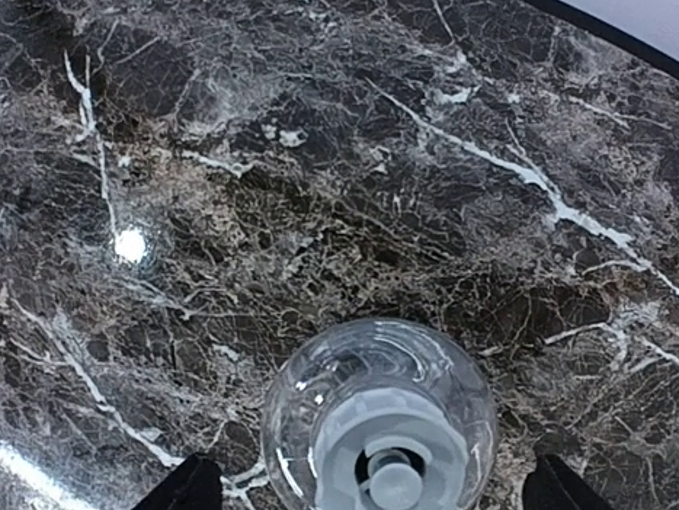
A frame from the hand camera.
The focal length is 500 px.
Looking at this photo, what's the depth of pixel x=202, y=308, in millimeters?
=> 278
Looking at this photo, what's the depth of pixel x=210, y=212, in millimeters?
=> 288
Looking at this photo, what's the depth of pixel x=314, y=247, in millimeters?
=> 283
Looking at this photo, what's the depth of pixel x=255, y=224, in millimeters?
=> 286
